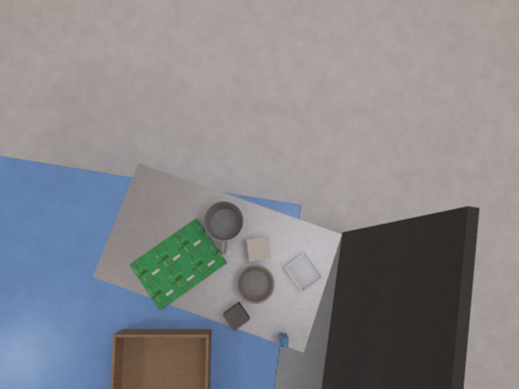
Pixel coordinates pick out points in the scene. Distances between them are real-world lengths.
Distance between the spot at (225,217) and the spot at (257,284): 16.9 cm
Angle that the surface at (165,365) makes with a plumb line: 90 deg
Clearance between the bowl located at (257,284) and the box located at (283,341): 7.8 cm
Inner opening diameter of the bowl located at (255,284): 7.6 cm
